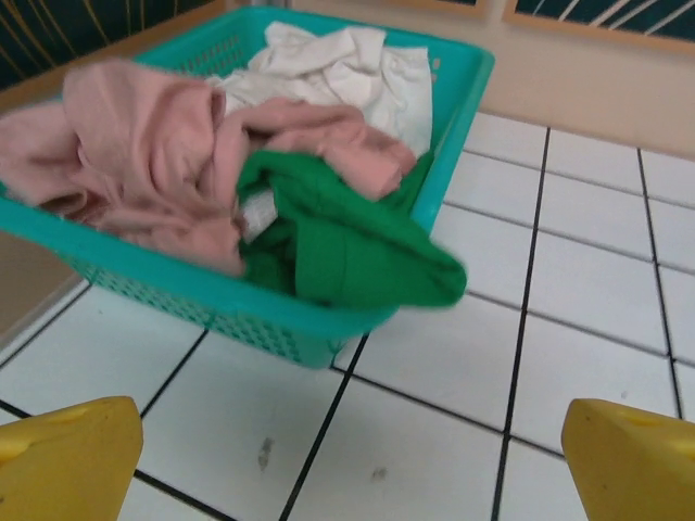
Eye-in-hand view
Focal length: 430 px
> What's the distance to the point at (304, 237) from the camera position (centimeters)? No need to be exact.
17
> Depth comparison between the point at (542, 452) and the point at (668, 191): which is farther?
point at (668, 191)
> Estimate the camera's range to the point at (382, 462). In centimeters, please. No need to be exact.
23
> Which of the point at (522, 419) and the point at (396, 325) is at the greater distance from the camera?
point at (396, 325)
> So how far away from us is the point at (446, 496) in this picture (centimeters)? No need to be exact.
22
